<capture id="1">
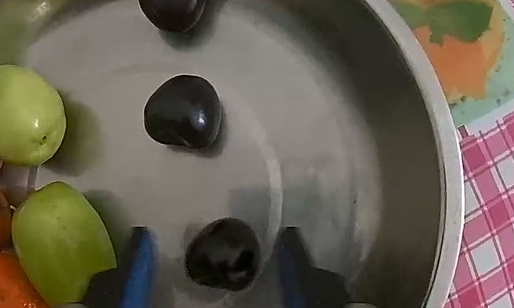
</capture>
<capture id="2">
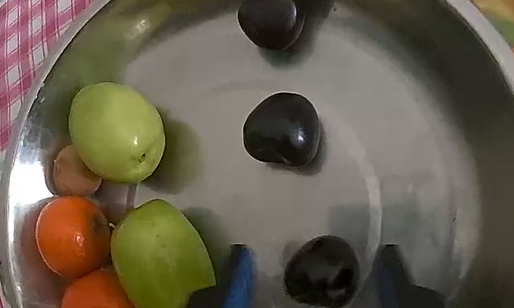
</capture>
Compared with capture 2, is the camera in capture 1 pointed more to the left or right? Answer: Right.
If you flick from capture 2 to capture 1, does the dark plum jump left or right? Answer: Left.
